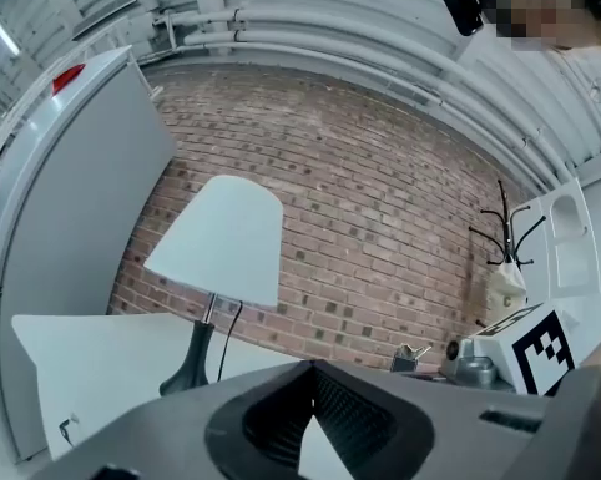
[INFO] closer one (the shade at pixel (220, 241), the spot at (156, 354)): The shade at pixel (220, 241)
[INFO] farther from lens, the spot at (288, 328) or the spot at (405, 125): The spot at (405, 125)
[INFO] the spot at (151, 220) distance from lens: 80.9cm
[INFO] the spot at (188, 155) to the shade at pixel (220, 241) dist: 98.6cm
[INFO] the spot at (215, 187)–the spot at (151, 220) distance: 81.7cm
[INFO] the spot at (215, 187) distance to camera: 26.6cm
